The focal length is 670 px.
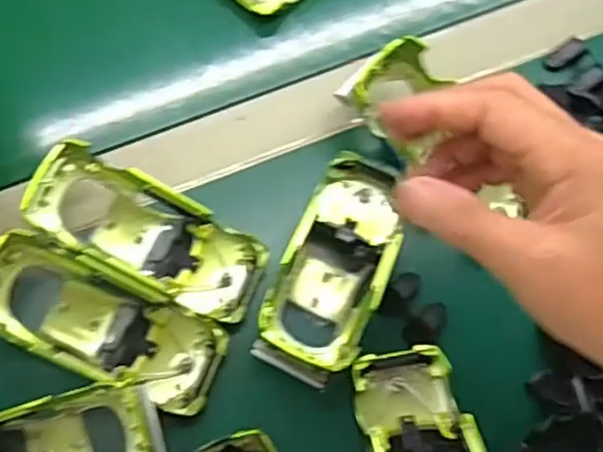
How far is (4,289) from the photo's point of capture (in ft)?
1.12

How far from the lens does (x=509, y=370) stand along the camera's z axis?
0.39 meters

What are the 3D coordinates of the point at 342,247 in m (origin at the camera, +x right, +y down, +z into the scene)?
(0.021, 0.012, 0.389)

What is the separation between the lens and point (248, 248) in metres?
0.39

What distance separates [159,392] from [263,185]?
0.14m

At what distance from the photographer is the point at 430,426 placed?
0.37 metres

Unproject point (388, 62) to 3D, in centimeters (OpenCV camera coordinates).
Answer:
(4.9, -9.7, 40.6)

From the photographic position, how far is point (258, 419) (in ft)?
1.22

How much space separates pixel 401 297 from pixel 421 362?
37 millimetres

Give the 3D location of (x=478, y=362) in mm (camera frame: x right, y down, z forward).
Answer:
(97, 77, 394)

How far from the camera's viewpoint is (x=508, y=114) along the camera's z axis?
0.27 m

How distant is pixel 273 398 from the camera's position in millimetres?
377

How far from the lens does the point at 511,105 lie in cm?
26.8

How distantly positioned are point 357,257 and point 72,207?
0.17 m

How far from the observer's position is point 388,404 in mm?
375
